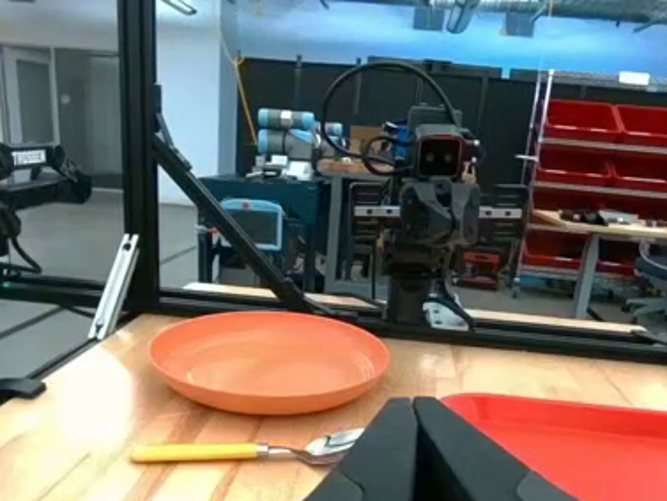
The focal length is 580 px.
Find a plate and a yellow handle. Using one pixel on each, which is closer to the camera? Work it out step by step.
Plate: at (269, 363), depth: about 63.4 cm
Yellow handle: at (246, 450), depth: about 44.9 cm
Depths: 44.9 < 63.4
Closer to the camera: yellow handle
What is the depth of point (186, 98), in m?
4.404
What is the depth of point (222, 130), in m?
4.432
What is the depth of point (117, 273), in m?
0.716
